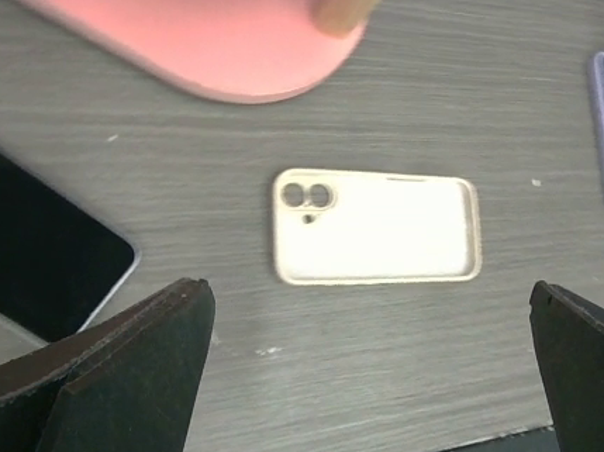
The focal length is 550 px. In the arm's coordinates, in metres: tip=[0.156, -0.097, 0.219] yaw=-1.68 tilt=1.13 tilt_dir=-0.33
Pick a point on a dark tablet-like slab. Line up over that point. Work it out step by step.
Dark tablet-like slab: pixel (16, 244)
Going straight down, the gripper lands at: (230, 325)
Error right in the picture ≈ -0.114 m
Error up in the picture ≈ 0.041 m
Picture right, in the arm's axes = (cos(yaw), sin(yaw)) = (cos(-1.68), sin(-1.68)) = (-0.109, -0.994)
Picture up, in the arm's axes = (-sin(yaw), cos(yaw)) = (0.994, -0.109)
Move = error right * picture right + error up * picture up = -0.114 * (-0.109, -0.994) + 0.041 * (0.994, -0.109) = (0.053, 0.109) m
Target = tip + move = (0.156, -0.097) + (0.053, 0.109) = (0.209, 0.012) m
Distance to move = sqrt(0.053^2 + 0.109^2) = 0.121 m
Lined up already (within 0.02 m)? 0.121 >= 0.02, so no
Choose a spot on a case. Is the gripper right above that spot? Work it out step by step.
Case: pixel (396, 233)
Going straight down, the gripper lands at: (230, 325)
Error right in the picture ≈ 0.111 m
Error up in the picture ≈ 0.064 m
Picture right, in the arm's axes = (cos(yaw), sin(yaw)) = (cos(-1.68), sin(-1.68)) = (-0.109, -0.994)
Picture up, in the arm's axes = (-sin(yaw), cos(yaw)) = (0.994, -0.109)
Move = error right * picture right + error up * picture up = 0.111 * (-0.109, -0.994) + 0.064 * (0.994, -0.109) = (0.052, -0.117) m
Target = tip + move = (0.156, -0.097) + (0.052, -0.117) = (0.208, -0.214) m
Distance to move = sqrt(0.052^2 + (-0.117)^2) = 0.128 m
Lined up (within 0.02 m)? 0.128 >= 0.02, so no
